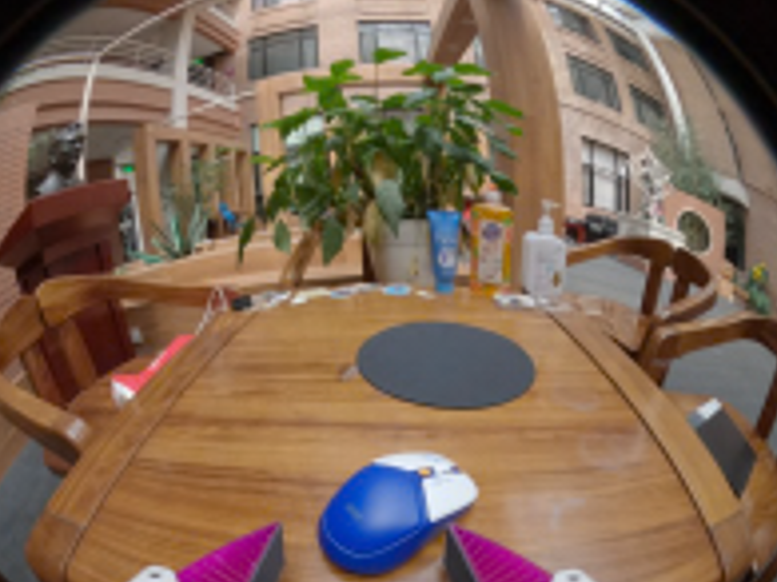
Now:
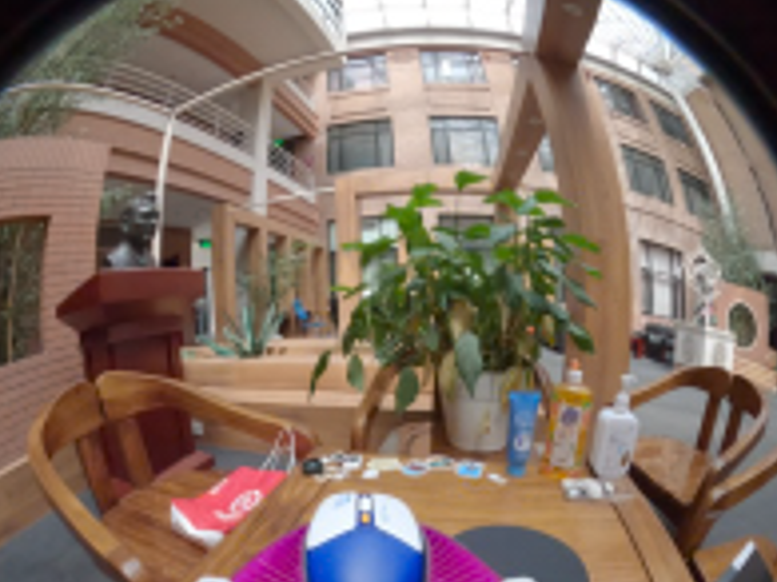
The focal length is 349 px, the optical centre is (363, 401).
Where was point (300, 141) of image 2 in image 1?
[221, 56]
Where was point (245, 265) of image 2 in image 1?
[168, 178]
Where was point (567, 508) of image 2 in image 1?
[501, 312]
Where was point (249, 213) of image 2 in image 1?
[169, 128]
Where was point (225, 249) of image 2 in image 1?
[147, 166]
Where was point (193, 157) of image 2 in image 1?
[113, 91]
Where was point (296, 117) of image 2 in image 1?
[217, 36]
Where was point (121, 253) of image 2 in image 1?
[49, 182]
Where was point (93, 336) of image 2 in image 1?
[29, 268]
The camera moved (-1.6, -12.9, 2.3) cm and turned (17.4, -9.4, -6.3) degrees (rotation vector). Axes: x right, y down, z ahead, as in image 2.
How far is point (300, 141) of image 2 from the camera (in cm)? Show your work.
Match in image 1: (221, 56)
Lens distortion: too large to triangulate
Depth by eye ≈ 607.0 cm
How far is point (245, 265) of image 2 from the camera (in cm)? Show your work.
Match in image 1: (168, 178)
Lens distortion: too large to triangulate
Depth by eye ≈ 568.9 cm
